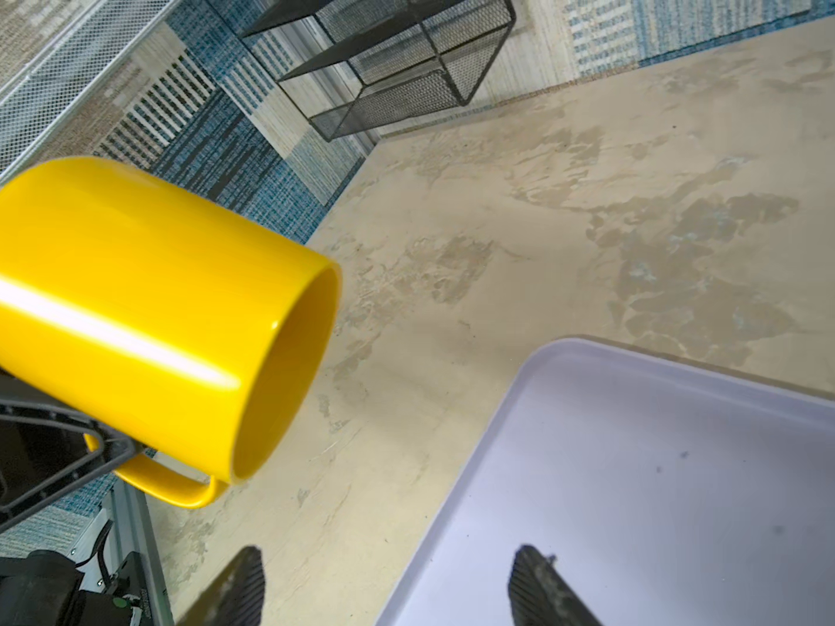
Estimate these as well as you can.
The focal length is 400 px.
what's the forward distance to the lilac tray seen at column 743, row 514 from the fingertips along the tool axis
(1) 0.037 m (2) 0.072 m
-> (2)
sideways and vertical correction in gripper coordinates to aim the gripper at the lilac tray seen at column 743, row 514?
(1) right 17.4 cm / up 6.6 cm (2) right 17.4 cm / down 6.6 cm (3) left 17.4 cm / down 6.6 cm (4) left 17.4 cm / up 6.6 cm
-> (2)
